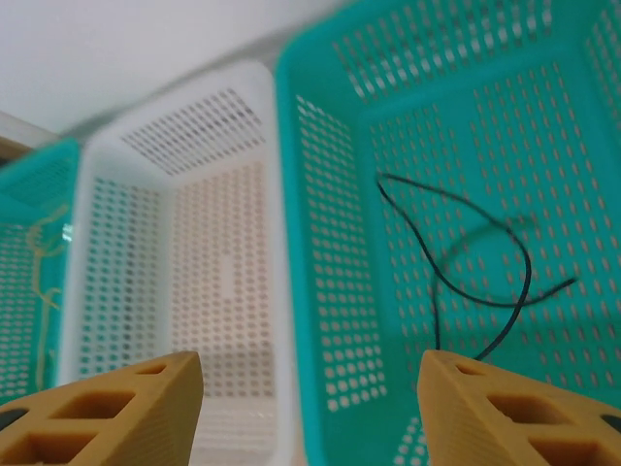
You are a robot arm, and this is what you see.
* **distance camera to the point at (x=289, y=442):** 0.250 m
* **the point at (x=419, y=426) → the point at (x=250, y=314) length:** 0.197 m
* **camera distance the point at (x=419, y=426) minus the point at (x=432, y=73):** -0.069 m
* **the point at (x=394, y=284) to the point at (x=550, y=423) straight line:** 0.278 m
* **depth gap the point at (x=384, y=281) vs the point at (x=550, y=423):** 0.280 m
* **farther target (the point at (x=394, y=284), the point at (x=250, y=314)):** The point at (x=250, y=314)
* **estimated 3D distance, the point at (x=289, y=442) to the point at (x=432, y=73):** 0.327 m
